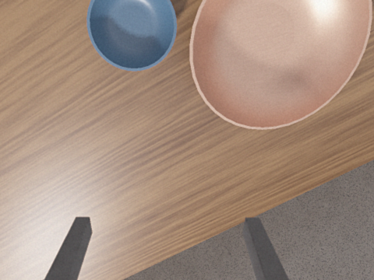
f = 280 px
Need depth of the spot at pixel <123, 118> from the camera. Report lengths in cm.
Close to 36.8 cm.
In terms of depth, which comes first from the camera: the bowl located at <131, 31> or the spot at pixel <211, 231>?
The bowl located at <131, 31>, by the look of it.
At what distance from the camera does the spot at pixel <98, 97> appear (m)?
Estimated at 0.348 m.
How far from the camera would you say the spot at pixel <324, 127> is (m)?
About 0.424 m.
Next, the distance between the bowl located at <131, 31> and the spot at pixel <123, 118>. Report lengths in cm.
It's about 11.1 cm.
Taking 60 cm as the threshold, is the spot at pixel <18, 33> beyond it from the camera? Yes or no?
No.
